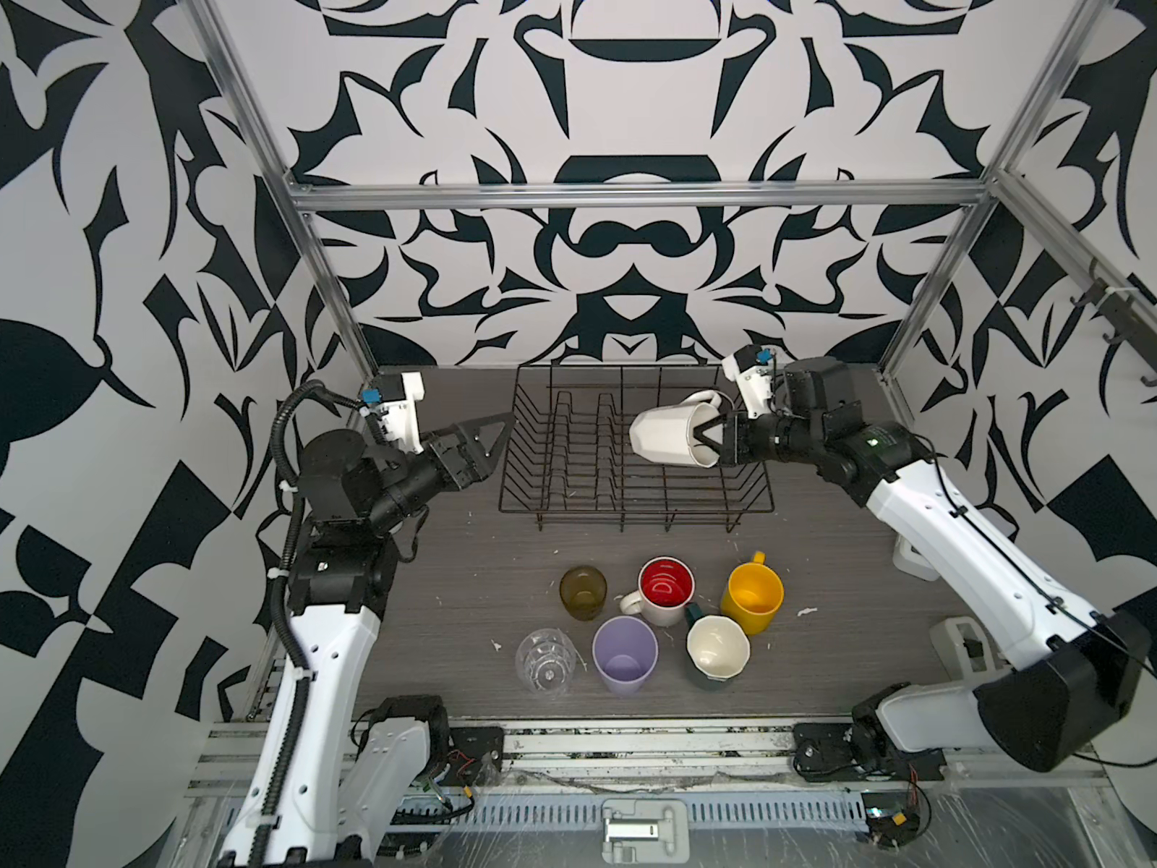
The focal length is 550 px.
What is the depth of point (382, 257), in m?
1.064
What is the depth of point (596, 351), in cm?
126.4
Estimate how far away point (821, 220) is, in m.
1.019
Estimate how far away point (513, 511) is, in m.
0.935
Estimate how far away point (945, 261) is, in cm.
104.1
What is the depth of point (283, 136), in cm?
89.1
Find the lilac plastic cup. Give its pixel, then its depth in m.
(625, 648), 0.733 m
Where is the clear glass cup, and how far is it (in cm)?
(545, 658), 83.6 cm
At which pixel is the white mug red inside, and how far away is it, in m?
(667, 584), 0.897 m
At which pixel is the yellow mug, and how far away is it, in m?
(753, 591), 0.882 m
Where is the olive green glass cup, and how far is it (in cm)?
(583, 591), 89.2 cm
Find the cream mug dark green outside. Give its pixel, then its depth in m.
(718, 649), 0.842 m
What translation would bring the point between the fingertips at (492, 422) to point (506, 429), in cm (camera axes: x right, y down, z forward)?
2.6, 0.8, -4.9
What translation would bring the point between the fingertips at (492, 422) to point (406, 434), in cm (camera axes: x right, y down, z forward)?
-7.8, 1.4, -7.8
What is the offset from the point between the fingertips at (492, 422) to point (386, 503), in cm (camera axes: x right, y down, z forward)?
-8.6, 8.4, -11.3
